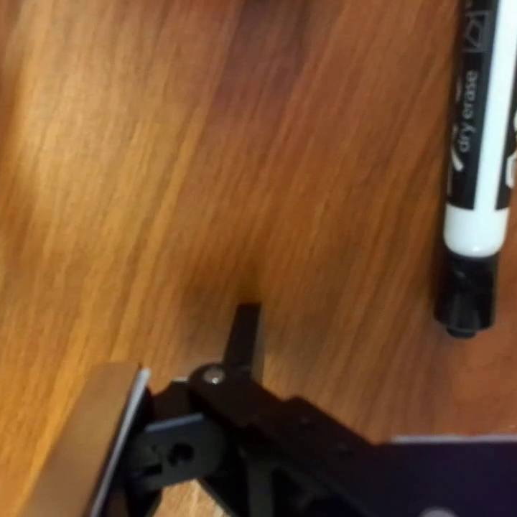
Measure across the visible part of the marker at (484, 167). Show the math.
Real size: about 1.8 cm
Opposite edges: (448, 163), (515, 171)
Size in pixels = sqrt((515 - 448)^2 + (171 - 163)^2) = 67 px
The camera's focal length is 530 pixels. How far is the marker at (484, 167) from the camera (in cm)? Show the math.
Depth = focal length * real size / size in pixels = 530 * 1.8 / 67 = 14.2 cm
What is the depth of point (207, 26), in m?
0.13
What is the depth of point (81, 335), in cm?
15.4
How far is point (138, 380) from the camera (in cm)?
11.0
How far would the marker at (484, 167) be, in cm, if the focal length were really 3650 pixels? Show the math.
Depth = focal length * real size / size in pixels = 3650 * 1.8 / 67 = 98.1 cm
